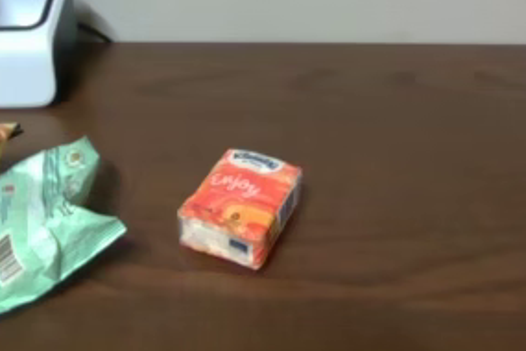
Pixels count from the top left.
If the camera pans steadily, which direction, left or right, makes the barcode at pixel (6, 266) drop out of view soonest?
Right.

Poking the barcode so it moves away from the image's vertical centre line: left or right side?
Right.

